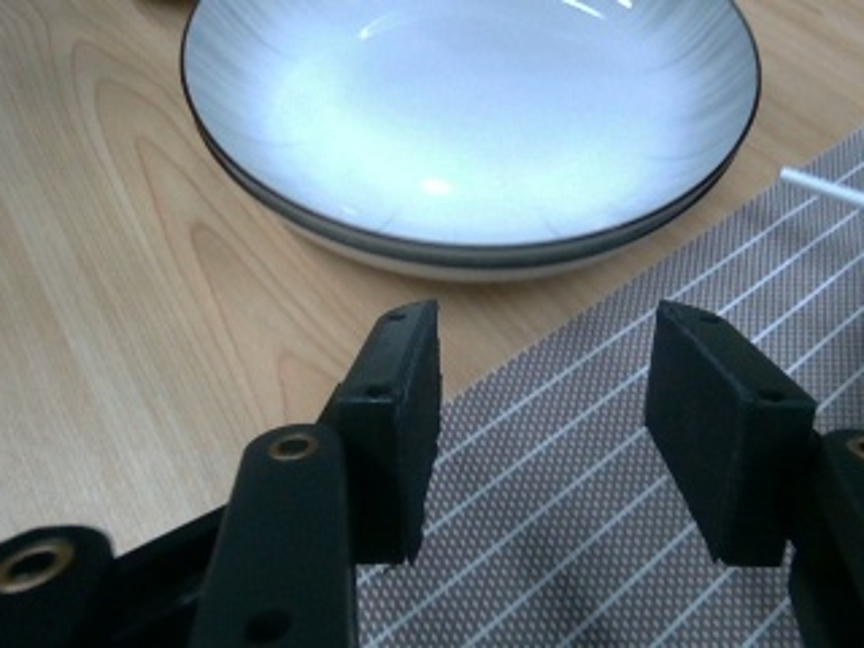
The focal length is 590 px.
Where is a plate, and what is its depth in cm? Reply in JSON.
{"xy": [473, 139], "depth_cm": 20.0}
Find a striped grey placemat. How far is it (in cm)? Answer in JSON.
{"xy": [565, 562], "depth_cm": 14.0}
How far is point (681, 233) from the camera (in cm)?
19.6
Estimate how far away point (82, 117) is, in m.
0.213
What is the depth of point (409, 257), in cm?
14.5
